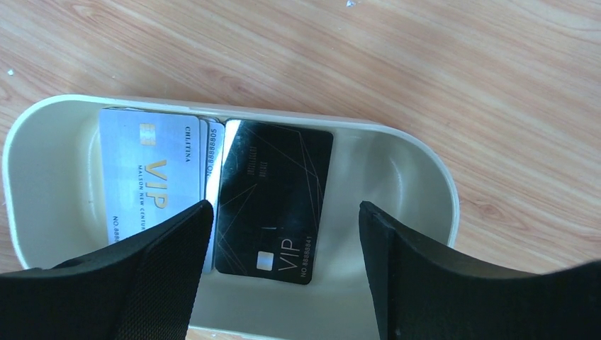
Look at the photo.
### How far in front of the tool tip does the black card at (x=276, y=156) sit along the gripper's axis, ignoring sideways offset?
About 2.3cm.

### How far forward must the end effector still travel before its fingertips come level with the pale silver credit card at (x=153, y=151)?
About 2.8cm.

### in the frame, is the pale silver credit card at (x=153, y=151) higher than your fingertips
Yep.

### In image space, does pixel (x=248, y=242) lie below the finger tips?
Yep.

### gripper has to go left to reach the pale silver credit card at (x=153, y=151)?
Yep.

